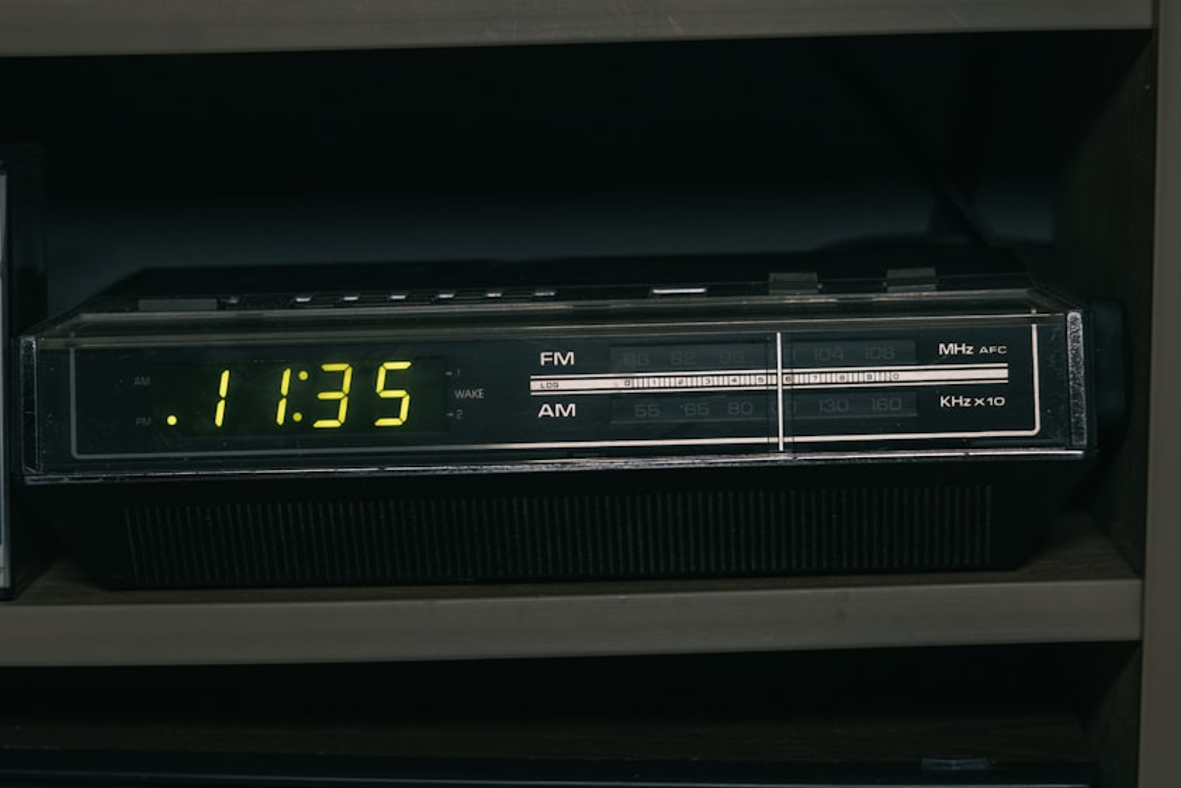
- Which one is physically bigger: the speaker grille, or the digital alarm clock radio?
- The digital alarm clock radio.
